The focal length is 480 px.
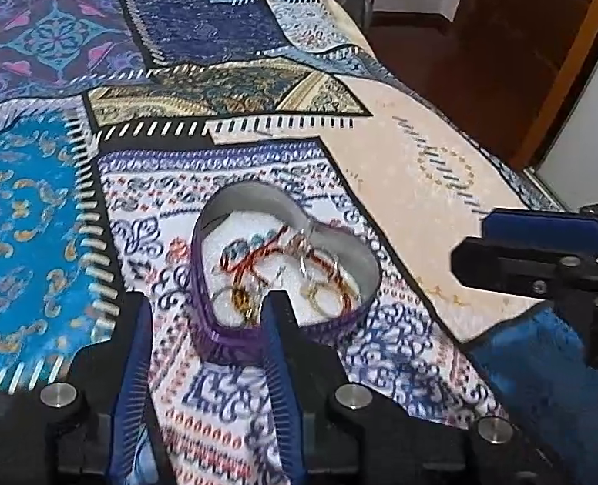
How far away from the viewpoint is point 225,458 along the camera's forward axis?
0.194m

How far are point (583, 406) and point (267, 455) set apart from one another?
0.179 meters

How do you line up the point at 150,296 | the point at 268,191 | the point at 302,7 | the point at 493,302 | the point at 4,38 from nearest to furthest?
the point at 150,296 → the point at 268,191 → the point at 493,302 → the point at 4,38 → the point at 302,7

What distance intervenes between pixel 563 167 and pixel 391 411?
1.354 m

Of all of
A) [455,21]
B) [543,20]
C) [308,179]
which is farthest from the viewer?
[455,21]

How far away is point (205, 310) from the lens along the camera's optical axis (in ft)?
0.655

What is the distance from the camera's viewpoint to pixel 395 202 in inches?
13.41

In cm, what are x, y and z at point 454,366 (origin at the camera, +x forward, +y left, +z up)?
(24.6, -8.7, -6.9)

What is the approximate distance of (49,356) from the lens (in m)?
0.197

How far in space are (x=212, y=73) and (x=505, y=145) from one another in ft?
4.717

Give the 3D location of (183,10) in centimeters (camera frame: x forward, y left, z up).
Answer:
(59.2, 15.3, 32.5)

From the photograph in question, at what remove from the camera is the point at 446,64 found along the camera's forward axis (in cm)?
195.1

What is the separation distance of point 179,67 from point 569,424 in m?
0.476

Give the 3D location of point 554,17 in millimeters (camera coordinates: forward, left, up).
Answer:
(1542, -1069, 836)

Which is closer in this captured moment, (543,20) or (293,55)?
(293,55)

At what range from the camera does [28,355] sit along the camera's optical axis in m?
0.195

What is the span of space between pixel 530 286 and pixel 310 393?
0.304 ft

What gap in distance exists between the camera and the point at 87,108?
35.6cm

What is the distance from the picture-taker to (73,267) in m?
0.229

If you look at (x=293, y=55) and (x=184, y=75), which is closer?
(x=184, y=75)

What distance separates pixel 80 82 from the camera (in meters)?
0.417

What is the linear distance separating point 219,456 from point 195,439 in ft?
0.046

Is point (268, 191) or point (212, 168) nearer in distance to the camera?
point (268, 191)
